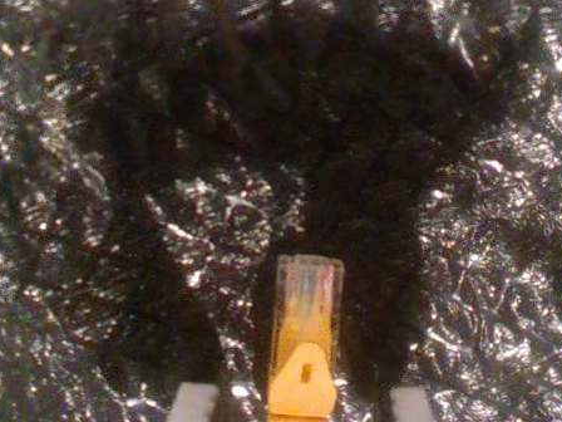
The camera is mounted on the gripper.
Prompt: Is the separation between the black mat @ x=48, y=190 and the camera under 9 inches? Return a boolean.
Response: true

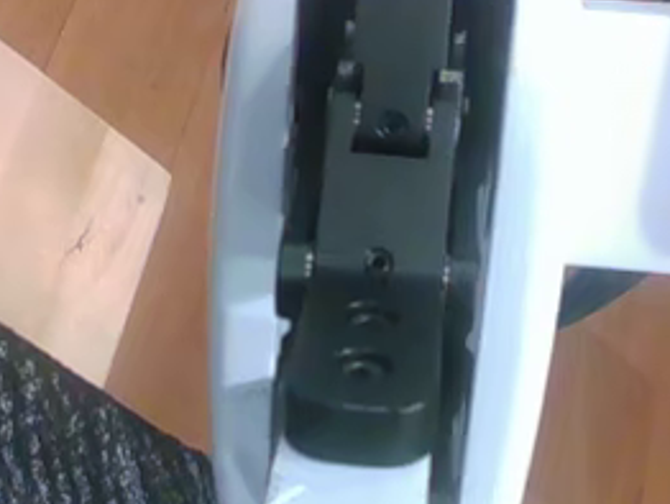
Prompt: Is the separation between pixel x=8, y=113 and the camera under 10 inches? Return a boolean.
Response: false

